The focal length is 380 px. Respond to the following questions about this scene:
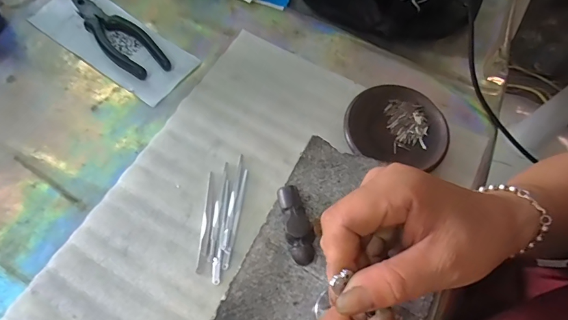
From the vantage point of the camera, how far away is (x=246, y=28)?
0.483m

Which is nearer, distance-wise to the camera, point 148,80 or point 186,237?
point 186,237

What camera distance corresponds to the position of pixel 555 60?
115.4 centimetres

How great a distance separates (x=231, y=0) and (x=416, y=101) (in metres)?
0.276

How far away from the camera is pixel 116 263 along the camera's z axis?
350mm

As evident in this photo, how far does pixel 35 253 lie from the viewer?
35.1 cm

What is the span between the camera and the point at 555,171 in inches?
11.59

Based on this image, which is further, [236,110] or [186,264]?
[236,110]

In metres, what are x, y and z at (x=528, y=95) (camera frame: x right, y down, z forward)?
(0.732, -0.194, 1.133)

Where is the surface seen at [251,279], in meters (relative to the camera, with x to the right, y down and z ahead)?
(-0.026, 0.095, 0.301)

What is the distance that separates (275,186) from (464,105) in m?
0.257

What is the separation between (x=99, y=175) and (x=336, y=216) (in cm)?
29.7

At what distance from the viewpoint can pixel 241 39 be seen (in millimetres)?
470

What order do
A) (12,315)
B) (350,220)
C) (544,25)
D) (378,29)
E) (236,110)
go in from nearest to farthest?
(350,220) → (12,315) → (236,110) → (378,29) → (544,25)

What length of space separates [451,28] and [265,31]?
0.240m

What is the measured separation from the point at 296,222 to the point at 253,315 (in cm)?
7.8

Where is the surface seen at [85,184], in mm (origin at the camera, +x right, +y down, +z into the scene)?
(-203, 25, 386)

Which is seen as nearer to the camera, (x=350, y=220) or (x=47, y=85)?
(x=350, y=220)

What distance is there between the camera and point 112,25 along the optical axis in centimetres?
46.3

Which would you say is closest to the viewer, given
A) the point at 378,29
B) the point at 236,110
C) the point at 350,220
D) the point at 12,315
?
the point at 350,220

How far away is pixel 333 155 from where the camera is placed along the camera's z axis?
1.160ft

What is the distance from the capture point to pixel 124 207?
0.372 m

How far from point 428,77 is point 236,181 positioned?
28.4 cm
